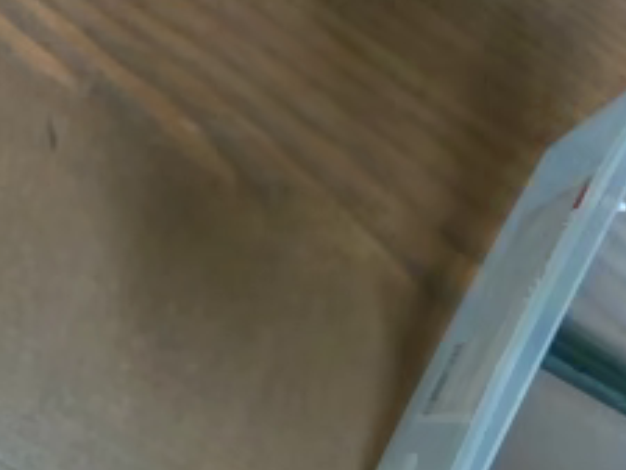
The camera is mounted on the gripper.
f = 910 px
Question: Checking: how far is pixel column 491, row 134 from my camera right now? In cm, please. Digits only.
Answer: 34.2

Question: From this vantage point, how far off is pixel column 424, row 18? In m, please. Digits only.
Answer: 0.344

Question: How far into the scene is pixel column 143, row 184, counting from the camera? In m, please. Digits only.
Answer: 0.308

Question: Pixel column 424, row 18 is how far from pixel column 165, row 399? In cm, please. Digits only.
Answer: 16.7

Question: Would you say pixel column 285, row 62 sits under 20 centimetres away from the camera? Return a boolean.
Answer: False

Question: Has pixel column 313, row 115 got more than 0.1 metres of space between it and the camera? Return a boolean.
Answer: True

